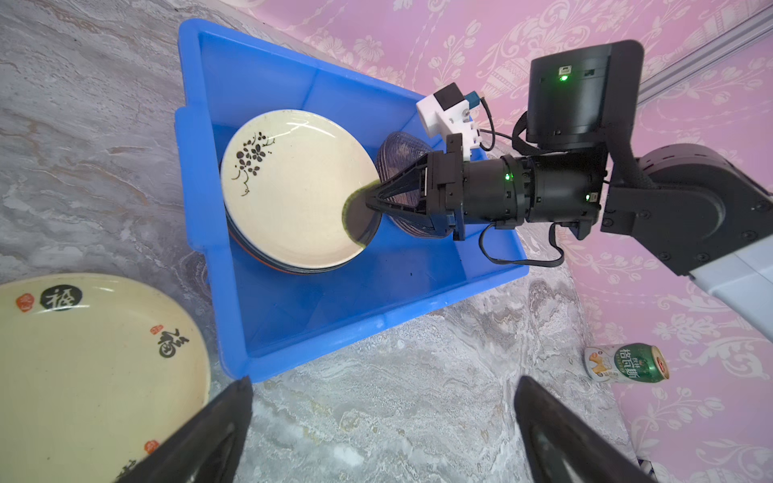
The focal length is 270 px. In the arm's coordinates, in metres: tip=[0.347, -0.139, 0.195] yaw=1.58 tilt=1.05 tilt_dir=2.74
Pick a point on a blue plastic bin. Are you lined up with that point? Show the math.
Blue plastic bin: at (286, 319)
Going straight down, the gripper lands at: (257, 386)
Error right in the image ≈ 0.014 m
Error up in the image ≈ 0.053 m
Image right, in the arm's axes = (cos(yaw), sin(yaw)) = (cos(1.58), sin(1.58)) = (-0.009, 1.000)
Image up, in the arm's axes = (-sin(yaw), cos(yaw)) = (-1.000, -0.009)
Move = error right × image right + error up × image up = 0.014 × (-0.009, 1.000) + 0.053 × (-1.000, -0.009) = (-0.053, 0.014) m
New position = tip + move = (0.347, -0.139) + (-0.053, 0.014) = (0.294, -0.125) m
Length of the move = √((-0.053)² + 0.014²) = 0.055 m
Lined up (within 0.02 m)? 0.055 ≥ 0.02, so no
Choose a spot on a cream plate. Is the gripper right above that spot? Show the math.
Cream plate: at (294, 166)
Going straight down, the gripper lands at: (257, 386)
Error right in the image ≈ -0.008 m (as if seen from straight overhead; perspective puts the point's pixel right of the landing spot)
Error up in the image ≈ 0.189 m
Image right, in the arm's axes = (cos(yaw), sin(yaw)) = (cos(1.58), sin(1.58)) = (-0.009, 1.000)
Image up, in the arm's axes = (-sin(yaw), cos(yaw)) = (-1.000, -0.009)
Move = error right × image right + error up × image up = -0.008 × (-0.009, 1.000) + 0.189 × (-1.000, -0.009) = (-0.189, -0.010) m
New position = tip + move = (0.347, -0.139) + (-0.189, -0.010) = (0.158, -0.149) m
Length of the move = √((-0.189)² + (-0.010)²) = 0.189 m
Lined up (within 0.02 m)? 0.189 ≥ 0.02, so no
